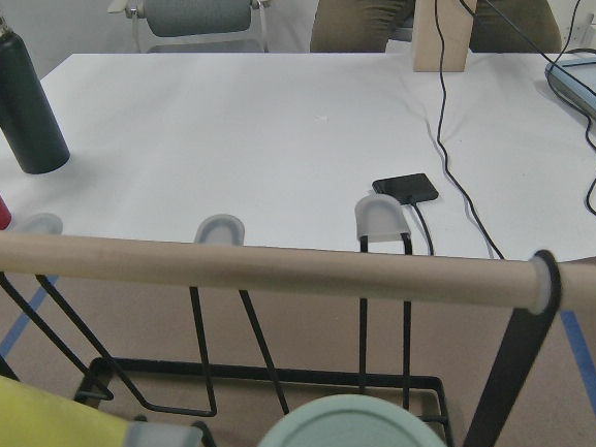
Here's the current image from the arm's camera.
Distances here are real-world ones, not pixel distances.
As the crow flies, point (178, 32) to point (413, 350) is 191.9 centimeters.
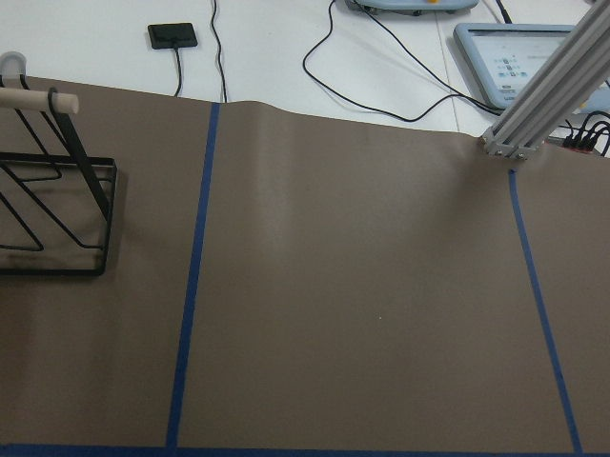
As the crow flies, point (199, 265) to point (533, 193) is 44.3 centimeters.
